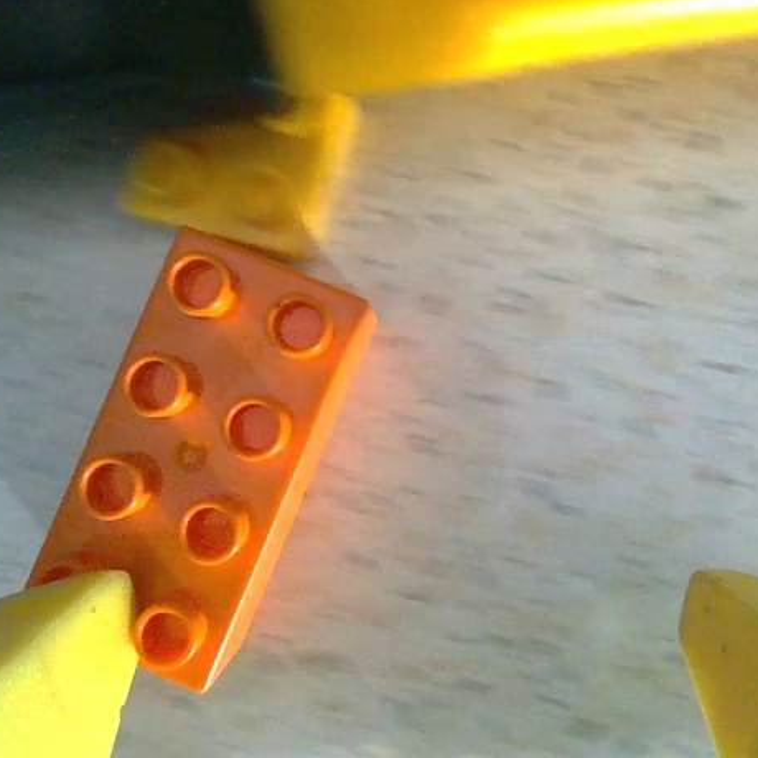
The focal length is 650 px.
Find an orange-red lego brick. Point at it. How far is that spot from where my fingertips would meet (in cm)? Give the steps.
Where the fingertips would meet: at (410, 608), depth ≈ 9.3 cm
Orange-red lego brick: at (221, 407), depth ≈ 9.5 cm
Forward = object depth - fingertip depth = 9.5 - 9.3 = 0.2 cm
Right of the fingertips ≈ -2.8 cm
Down from the fingertips ≈ -2.9 cm
Distance = √(forward² + right² + down²) = √(0.2² + (-2.8)² + (-2.9)²) = 4.0 cm
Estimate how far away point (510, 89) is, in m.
0.117
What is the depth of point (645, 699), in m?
0.110
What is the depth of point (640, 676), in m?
0.110
